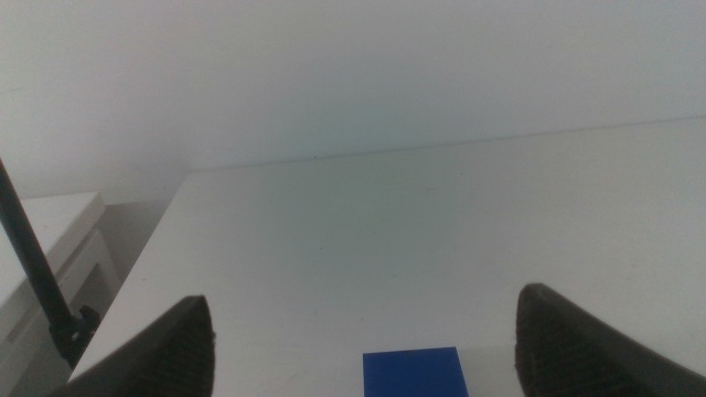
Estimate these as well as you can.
how far r the fingers from the dark pole
Round it. 44 cm.
how much sideways and how much vertical for the gripper to target the blue cube
Round it. 3 cm to the right, 10 cm down.
What is the forward (approach-axis) distance from the jaw tips to the blue cube? Round it. 11 cm.
